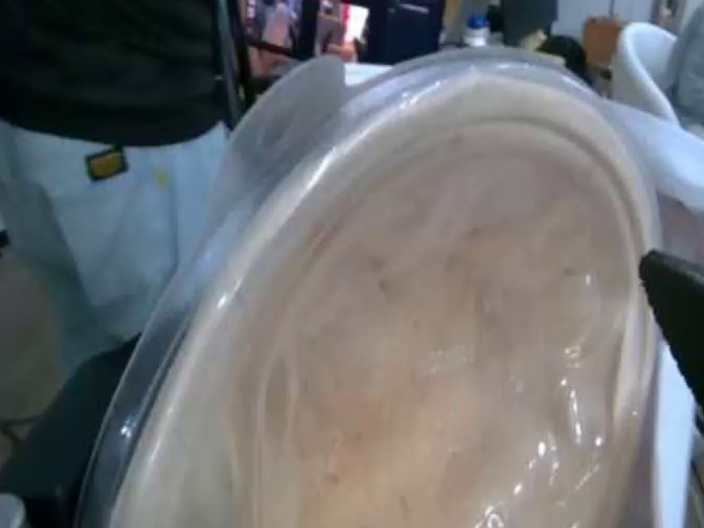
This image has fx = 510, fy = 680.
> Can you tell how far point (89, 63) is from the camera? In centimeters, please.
68.7 cm
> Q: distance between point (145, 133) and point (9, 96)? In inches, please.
6.7 in
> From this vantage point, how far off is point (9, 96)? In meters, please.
0.702 m
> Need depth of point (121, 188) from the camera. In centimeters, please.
76.5 cm
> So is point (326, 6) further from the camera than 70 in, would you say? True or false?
False
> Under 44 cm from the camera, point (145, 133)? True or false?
False
